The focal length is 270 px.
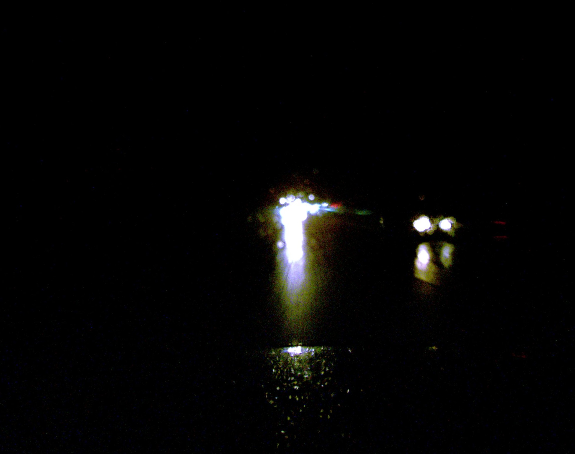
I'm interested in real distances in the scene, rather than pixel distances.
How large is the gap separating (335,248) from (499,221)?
12.2m

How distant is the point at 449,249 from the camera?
9.49 meters

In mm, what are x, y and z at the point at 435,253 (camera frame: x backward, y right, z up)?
(-8540, 4953, -933)

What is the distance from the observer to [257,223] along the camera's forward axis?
23099 mm

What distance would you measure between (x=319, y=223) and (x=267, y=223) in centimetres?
453

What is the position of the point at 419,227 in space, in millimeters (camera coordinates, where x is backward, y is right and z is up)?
(-12745, 6563, -55)

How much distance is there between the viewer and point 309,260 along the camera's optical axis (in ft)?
27.5

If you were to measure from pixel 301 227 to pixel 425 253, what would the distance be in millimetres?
11676

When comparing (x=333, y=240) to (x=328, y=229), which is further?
(x=328, y=229)

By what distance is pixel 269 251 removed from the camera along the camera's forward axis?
1059cm

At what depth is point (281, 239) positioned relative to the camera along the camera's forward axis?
13.8 meters

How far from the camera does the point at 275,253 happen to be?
9.93 meters

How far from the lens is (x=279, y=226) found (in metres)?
21.8

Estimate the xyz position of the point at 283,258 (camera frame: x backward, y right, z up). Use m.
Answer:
(-9.07, -0.13, -1.04)

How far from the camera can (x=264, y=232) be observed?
56.4 feet

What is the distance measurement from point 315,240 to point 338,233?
2715mm

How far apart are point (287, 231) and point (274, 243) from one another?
5203 mm

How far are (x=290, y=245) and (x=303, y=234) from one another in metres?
3.58

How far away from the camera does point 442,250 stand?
30.1ft
